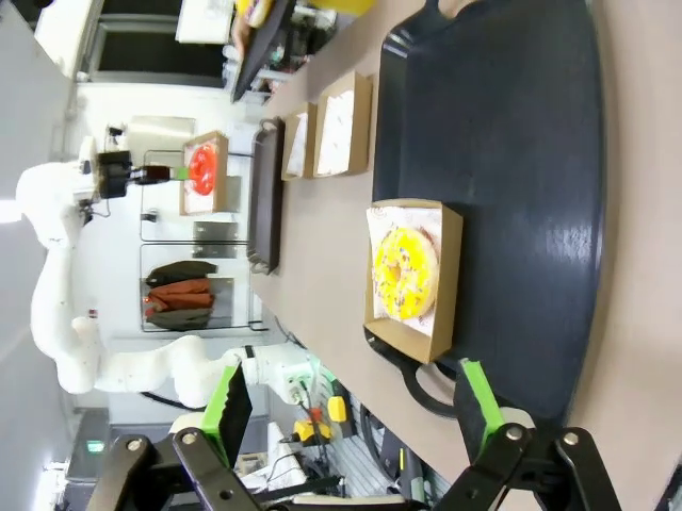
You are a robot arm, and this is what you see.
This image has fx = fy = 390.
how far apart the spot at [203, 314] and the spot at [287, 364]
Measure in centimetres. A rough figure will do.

Somewhere around 330 centimetres.

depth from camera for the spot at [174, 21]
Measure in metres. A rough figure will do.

It's 3.85 metres away.

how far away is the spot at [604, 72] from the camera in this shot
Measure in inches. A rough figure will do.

8 inches, roughly.

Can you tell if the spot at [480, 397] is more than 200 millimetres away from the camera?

No

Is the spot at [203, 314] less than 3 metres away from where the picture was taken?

No

